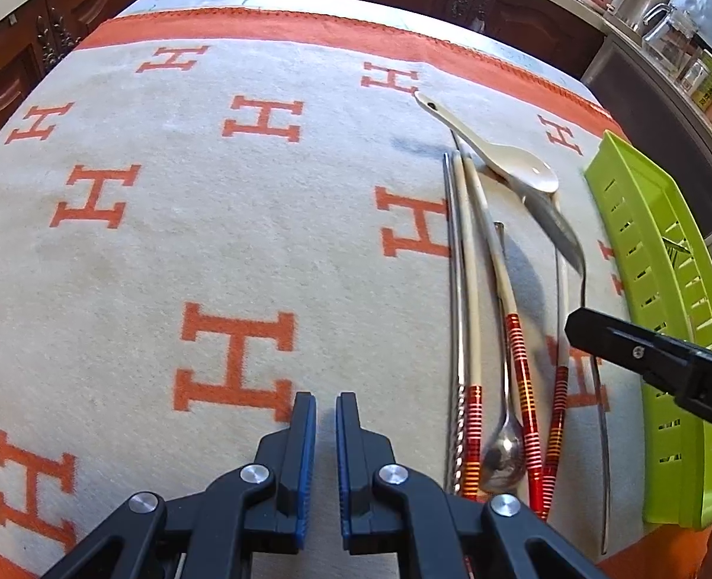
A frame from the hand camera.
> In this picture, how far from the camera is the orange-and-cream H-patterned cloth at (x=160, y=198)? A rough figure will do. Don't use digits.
sixteen centimetres
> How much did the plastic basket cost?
The photo can't tell me its price.
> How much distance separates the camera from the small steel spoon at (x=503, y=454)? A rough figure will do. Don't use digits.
fourteen centimetres
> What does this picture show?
A robot gripper is over a table covered with a patterned cloth, with chopsticks and spoons lying beside a slotted plastic basket.
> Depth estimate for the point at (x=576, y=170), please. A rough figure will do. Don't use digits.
twenty-six centimetres
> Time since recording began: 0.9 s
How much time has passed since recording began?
0.9 s
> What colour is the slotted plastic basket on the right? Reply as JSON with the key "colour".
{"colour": "green"}
